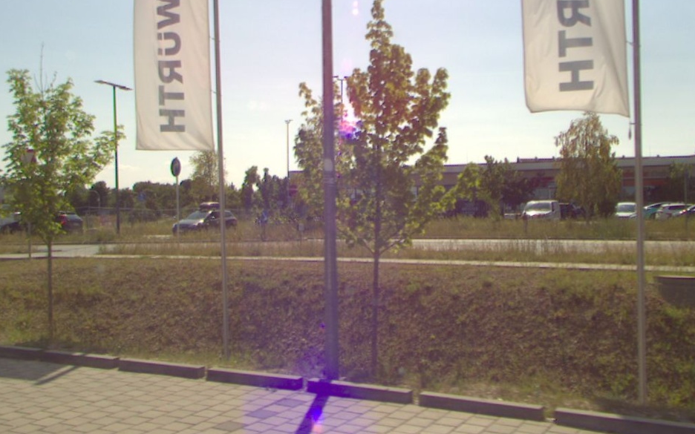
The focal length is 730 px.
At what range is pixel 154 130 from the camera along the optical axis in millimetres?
13134

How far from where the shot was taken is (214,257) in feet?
59.2

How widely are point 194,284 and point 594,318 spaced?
8395mm

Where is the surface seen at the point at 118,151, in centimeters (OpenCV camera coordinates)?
(-450, -123, 1415)

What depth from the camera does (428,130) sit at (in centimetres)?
1013

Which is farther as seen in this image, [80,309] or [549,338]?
[80,309]

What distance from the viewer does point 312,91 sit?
1106 centimetres

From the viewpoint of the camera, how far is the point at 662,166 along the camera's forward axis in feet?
261

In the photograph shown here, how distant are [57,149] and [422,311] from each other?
7.08 meters

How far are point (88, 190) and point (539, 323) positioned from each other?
28.3 ft

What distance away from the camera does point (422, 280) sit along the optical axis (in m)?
14.0

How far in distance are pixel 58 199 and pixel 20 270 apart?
5.22m

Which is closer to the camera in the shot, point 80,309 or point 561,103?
point 561,103

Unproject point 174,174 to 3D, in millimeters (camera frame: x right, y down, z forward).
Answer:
(-5713, -1341, 23820)

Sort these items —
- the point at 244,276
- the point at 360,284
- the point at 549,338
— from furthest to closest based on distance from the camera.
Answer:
the point at 244,276, the point at 360,284, the point at 549,338

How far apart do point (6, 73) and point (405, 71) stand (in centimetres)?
765

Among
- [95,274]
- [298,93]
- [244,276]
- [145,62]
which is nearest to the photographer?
[298,93]

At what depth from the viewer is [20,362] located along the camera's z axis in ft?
25.8

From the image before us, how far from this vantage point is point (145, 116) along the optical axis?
43.1 feet

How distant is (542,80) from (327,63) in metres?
4.42

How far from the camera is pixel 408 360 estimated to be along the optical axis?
1244cm

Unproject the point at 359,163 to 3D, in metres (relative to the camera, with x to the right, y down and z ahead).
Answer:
(0.16, -0.69, 9.80)

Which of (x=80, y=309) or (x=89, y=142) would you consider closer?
(x=89, y=142)
